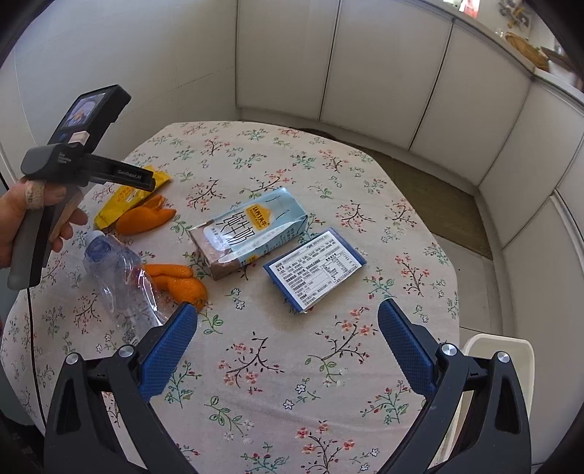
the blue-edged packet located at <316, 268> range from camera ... 21 centimeters
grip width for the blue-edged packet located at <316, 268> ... 5 centimeters
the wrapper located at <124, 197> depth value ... 26 centimeters
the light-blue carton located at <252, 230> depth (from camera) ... 23 centimeters
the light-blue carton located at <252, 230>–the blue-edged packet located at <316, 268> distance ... 7 centimeters
